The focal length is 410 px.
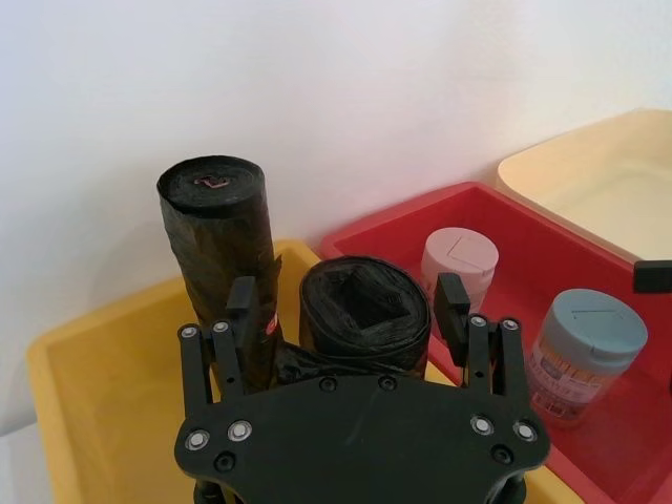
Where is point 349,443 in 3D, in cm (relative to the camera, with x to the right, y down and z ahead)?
(0.4, 4.8, 10.5)

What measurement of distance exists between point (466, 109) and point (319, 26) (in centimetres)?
17.3

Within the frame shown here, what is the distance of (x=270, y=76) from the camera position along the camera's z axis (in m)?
0.24

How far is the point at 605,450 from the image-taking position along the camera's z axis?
0.862 ft

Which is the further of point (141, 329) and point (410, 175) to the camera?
point (410, 175)

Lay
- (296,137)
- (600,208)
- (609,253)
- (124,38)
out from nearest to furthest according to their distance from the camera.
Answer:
(124,38)
(296,137)
(609,253)
(600,208)

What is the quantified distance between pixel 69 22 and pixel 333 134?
0.16 meters

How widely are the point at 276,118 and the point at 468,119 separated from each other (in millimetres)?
197

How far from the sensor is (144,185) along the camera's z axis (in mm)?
223

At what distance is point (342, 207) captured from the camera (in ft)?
1.07

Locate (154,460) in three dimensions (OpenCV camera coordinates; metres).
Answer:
(-0.109, 0.125, 0.247)

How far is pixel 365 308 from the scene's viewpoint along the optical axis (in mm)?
144

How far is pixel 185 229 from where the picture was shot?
0.18 m

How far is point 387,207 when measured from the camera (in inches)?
14.15

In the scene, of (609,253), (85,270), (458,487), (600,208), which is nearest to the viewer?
(458,487)

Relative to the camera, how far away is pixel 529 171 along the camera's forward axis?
1.471 ft

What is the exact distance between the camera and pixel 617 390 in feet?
0.97

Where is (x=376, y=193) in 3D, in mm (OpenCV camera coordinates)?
(34, -49, 341)

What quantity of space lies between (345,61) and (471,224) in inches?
8.32

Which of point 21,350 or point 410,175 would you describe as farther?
point 410,175

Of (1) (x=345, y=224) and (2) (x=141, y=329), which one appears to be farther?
(1) (x=345, y=224)

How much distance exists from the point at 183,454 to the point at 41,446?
20.1cm

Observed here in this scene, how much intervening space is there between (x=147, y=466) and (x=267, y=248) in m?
0.16
